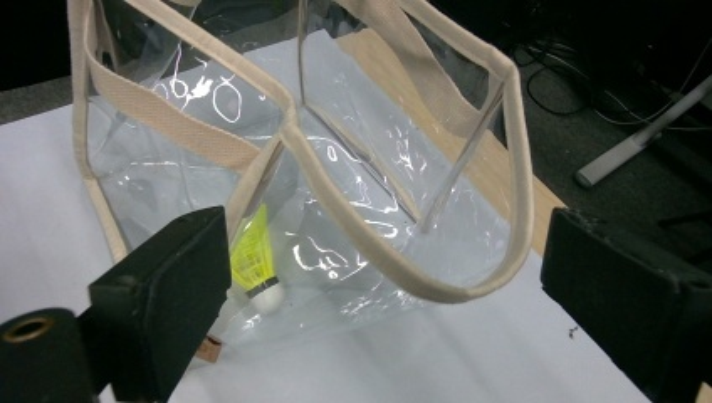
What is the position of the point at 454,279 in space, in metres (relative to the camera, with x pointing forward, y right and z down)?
(0.331, 0.090, 0.071)

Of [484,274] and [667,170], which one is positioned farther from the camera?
[667,170]

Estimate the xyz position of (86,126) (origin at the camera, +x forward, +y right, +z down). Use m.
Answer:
(0.285, -0.212, -0.058)

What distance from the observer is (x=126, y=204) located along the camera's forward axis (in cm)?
32.1

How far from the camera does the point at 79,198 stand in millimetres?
321

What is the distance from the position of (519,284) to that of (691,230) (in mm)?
1259

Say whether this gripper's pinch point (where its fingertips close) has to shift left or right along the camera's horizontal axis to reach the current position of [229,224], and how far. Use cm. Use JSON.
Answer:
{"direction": "left", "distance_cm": 7.2}

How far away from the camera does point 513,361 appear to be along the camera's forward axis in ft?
0.983

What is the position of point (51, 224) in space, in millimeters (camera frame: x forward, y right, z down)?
(306, -257, 20)

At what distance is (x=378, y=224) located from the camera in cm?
35.1

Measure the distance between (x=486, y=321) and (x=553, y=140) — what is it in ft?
3.970

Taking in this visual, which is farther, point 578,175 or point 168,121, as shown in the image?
point 578,175

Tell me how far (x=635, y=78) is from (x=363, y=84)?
1.638m

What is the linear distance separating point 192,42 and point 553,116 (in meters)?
1.466

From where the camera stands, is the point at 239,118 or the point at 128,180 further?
the point at 239,118

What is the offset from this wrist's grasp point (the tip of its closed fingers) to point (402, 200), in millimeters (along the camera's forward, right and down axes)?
(255, 38, -7)

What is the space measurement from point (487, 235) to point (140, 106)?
1.010ft

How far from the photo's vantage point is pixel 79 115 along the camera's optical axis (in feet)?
0.913

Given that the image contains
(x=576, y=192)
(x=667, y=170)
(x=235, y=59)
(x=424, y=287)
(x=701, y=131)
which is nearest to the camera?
(x=424, y=287)

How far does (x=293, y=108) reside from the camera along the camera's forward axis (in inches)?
6.73

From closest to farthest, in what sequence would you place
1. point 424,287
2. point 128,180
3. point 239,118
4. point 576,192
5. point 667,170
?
1. point 424,287
2. point 128,180
3. point 239,118
4. point 576,192
5. point 667,170

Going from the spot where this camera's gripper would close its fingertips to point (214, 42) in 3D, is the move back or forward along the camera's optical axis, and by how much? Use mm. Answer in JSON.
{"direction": "forward", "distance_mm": 83}

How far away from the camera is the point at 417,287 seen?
0.394ft

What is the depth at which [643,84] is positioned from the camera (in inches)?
59.19

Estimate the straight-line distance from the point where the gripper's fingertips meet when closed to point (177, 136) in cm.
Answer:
15.2

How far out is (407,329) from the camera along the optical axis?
30.2cm

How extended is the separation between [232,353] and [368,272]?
4.98 inches
